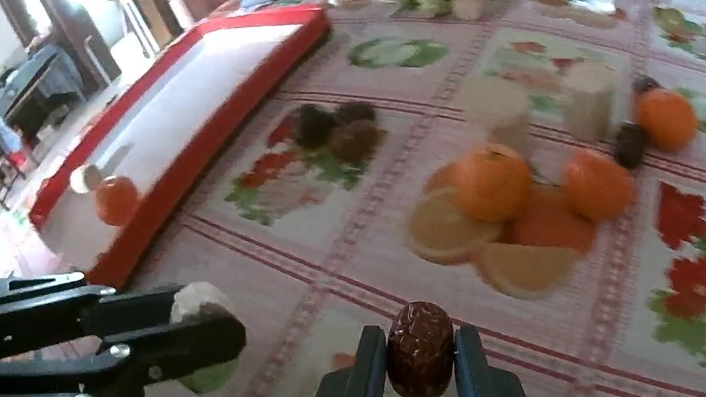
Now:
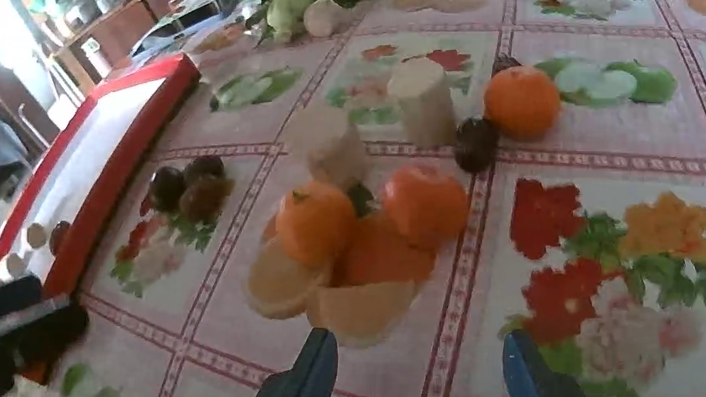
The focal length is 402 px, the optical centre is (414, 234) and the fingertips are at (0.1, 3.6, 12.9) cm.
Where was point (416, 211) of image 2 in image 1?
[603, 190]
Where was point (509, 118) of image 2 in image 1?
[660, 130]
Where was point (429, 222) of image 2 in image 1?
[608, 202]
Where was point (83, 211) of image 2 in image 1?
[199, 133]
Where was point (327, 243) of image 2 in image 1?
[509, 202]
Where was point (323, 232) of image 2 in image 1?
[509, 192]
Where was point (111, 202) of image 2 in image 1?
[231, 130]
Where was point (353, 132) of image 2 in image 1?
[529, 111]
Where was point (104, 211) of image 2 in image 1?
[222, 138]
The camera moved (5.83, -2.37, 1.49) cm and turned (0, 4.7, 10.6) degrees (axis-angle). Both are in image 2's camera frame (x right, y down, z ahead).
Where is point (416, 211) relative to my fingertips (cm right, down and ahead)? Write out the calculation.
Match in image 1: (603, 190)
Lens distortion: too large to triangulate
Depth ≈ 14.5 cm
Right of the camera = (x − centre x) × depth ÷ focal length = (416 − 414) × 14.5 ÷ 402 = 0.1 cm
Down from the camera = (y − centre y) × depth ÷ focal length = (211 − 234) × 14.5 ÷ 402 = -0.8 cm
From the fingertips = (right, down, depth) − fingertips = (0.1, -0.8, 14.5) − (0.1, 3.6, 12.9) = (0.0, -4.4, 1.6) cm
Is that point where the fingertips would close? no
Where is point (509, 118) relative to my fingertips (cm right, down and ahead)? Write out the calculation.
Match in image 1: (660, 130)
Lens distortion: too large to triangulate
Depth ≈ 17.2 cm
Right of the camera ≈ 4.2 cm
Down from the camera ≈ -5.2 cm
From the fingertips = (right, down, depth) − fingertips = (4.2, -5.2, 17.2) − (0.1, 3.6, 12.9) = (4.1, -8.8, 4.3) cm
Is that point where the fingertips would close? no
